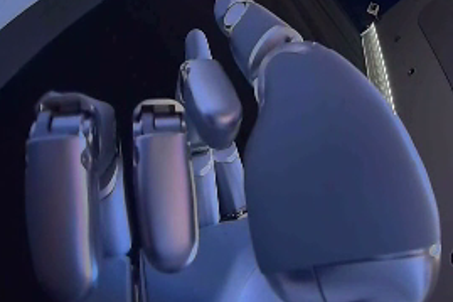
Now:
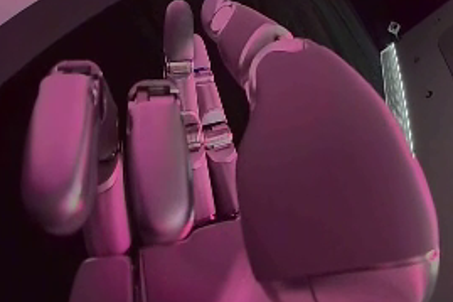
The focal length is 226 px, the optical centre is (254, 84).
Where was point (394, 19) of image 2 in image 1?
[373, 0]
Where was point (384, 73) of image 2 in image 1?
[366, 54]
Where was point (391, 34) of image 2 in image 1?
[371, 15]
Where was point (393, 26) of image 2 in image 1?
[372, 7]
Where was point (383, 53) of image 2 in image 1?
[363, 34]
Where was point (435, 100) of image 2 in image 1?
[417, 77]
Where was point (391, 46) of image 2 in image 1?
[371, 27]
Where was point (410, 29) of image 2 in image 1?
[389, 9]
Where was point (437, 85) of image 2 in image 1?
[418, 62]
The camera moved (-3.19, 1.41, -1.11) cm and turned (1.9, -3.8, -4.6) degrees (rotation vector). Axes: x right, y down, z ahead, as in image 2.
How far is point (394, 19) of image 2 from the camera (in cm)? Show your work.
Same point in image 1: (373, 0)
Lens distortion: too large to triangulate
Depth by eye: about 255.1 cm
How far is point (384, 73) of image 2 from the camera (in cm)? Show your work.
Same point in image 1: (366, 54)
Lens distortion: too large to triangulate
Depth by eye: about 255.0 cm
